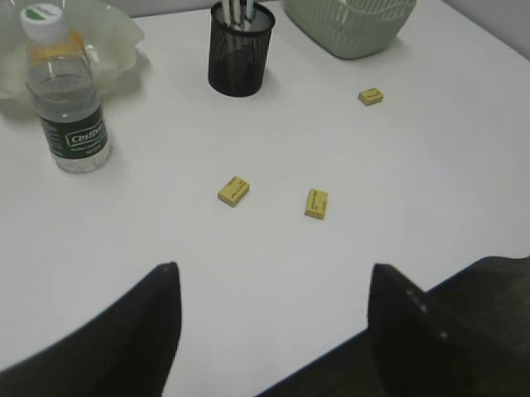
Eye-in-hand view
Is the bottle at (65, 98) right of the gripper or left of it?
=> I'd say left.
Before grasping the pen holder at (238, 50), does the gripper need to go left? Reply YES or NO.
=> YES
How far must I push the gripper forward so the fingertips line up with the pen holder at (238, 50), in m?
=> Estimated 0.435 meters.
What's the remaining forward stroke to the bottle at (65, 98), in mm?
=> Close to 266 millimeters.
